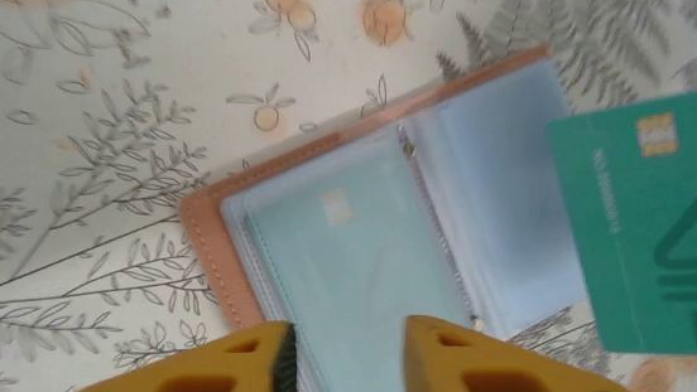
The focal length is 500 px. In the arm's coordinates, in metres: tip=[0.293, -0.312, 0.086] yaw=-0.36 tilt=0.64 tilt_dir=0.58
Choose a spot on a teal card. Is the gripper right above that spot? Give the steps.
Teal card: at (659, 221)
Going straight down, the gripper lands at: (267, 287)
Offset right in the image ≈ 0.101 m
Offset up in the image ≈ 0.018 m
Image right, in the arm's axes = (cos(yaw), sin(yaw)) = (cos(-0.36), sin(-0.36)) = (0.936, -0.352)
Image up, in the arm's axes = (-sin(yaw), cos(yaw)) = (0.352, 0.936)
Move = offset right * image right + offset up * image up = 0.101 * (0.936, -0.352) + 0.018 * (0.352, 0.936) = (0.101, -0.019) m
New position = tip + move = (0.293, -0.312) + (0.101, -0.019) = (0.394, -0.331) m
Distance to move = sqrt(0.101^2 + (-0.019)^2) = 0.103 m
Lined up (within 0.02 m)? 0.103 >= 0.02, so no
